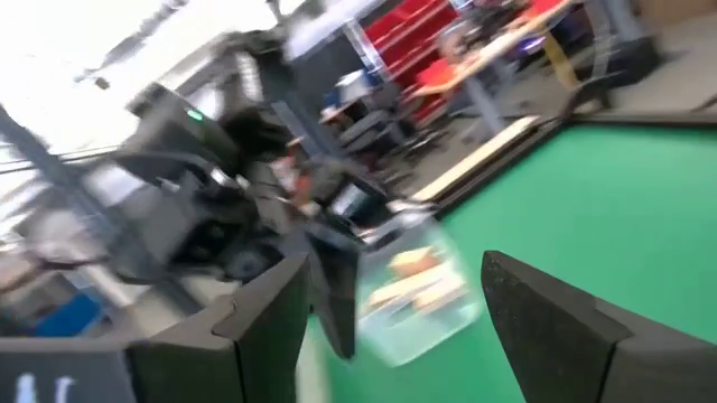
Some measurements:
**Question:** How much further away from here is the surface at 333,82 than the surface at 54,158?
**Answer:** 3157 mm

**Question:** I need to know which is nearer the camera, the surface at 11,41 or the surface at 646,99.
**Answer:** the surface at 646,99

**Question:** From the camera, how far is the surface at 502,354?
**Answer:** 330 mm

